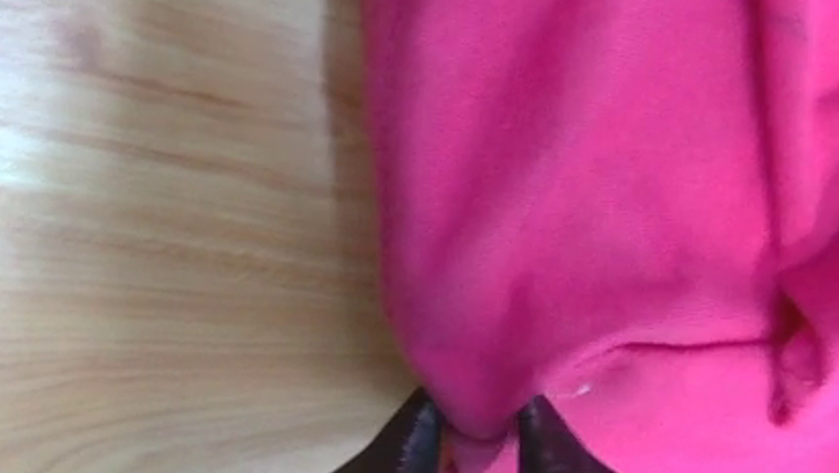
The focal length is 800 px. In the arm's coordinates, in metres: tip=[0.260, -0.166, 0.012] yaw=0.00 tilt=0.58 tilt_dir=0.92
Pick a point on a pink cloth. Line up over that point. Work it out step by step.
Pink cloth: pixel (745, 91)
Where the gripper would land: (474, 412)
Offset right in the image ~ 0.054 m
Offset up in the image ~ 0.056 m
Image right, in the arm's axes = (cos(yaw), sin(yaw)) = (cos(0.00), sin(0.00)) = (1.000, 0.000)
Image up, in the arm's axes = (-sin(yaw), cos(yaw)) = (0.000, 1.000)
Move = offset right * image right + offset up * image up = 0.054 * (1.000, 0.000) + 0.056 * (0.000, 1.000) = (0.054, 0.056) m
New position = tip + move = (0.260, -0.166) + (0.054, 0.056) = (0.314, -0.110) m
Length of the move = sqrt(0.054**2 + 0.056**2) = 0.078 m
Already lined up (within 0.02 m)? 0.078 >= 0.02, so no
